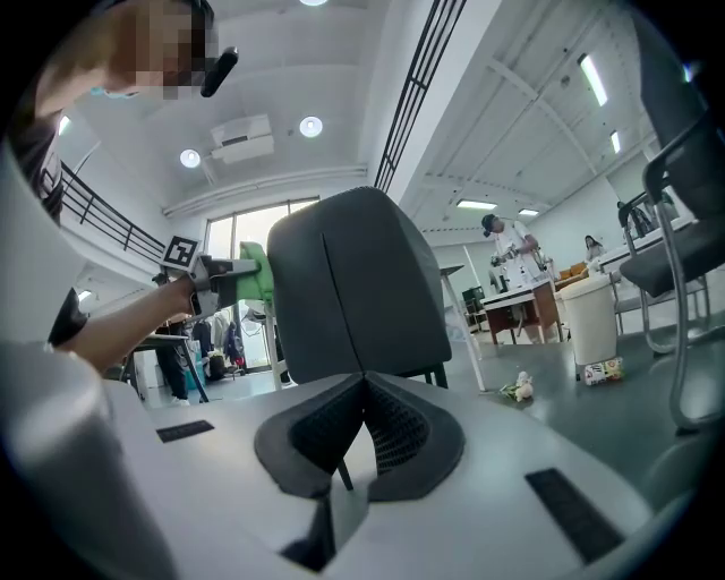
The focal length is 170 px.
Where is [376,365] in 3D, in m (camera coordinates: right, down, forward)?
(0.026, 0.162, 0.339)

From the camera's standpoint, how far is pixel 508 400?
59.5 centimetres

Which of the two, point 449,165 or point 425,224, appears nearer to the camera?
point 449,165

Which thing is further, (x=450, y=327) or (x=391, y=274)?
(x=450, y=327)

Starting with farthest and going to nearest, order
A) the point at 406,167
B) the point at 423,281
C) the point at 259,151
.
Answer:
the point at 259,151 → the point at 406,167 → the point at 423,281

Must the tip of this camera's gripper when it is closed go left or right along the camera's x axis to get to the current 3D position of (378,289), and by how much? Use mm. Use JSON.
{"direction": "right", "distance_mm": 36}

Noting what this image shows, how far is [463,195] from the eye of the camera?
3060 millimetres

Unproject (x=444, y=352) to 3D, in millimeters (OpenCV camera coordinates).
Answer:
(163, 133, 318)

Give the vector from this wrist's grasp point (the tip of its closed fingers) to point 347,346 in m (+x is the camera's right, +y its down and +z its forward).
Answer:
(-0.029, 0.071, 0.245)

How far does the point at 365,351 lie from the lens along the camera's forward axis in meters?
0.344

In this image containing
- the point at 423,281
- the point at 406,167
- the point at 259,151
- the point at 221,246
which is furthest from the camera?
the point at 221,246

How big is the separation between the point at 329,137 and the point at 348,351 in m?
5.113

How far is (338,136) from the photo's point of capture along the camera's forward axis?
3.518 m

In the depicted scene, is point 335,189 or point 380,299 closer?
point 380,299

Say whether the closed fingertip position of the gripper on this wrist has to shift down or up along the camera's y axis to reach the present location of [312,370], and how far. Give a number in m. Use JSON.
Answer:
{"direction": "down", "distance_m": 0.143}

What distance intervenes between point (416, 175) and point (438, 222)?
2362mm

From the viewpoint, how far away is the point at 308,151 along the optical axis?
12.178ft

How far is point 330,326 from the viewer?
1.176 ft

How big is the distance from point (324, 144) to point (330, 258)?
5.028 m

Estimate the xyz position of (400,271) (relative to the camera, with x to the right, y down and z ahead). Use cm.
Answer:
(7.1, -3.2, 33.2)

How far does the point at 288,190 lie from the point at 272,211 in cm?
78.1

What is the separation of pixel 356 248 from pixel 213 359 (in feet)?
13.494

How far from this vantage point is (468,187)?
273.0 cm

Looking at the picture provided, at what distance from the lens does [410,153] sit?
206.1 centimetres

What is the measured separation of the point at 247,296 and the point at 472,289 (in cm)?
473.8

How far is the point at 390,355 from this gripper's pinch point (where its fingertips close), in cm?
25.0

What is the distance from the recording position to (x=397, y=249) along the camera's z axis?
1.090ft
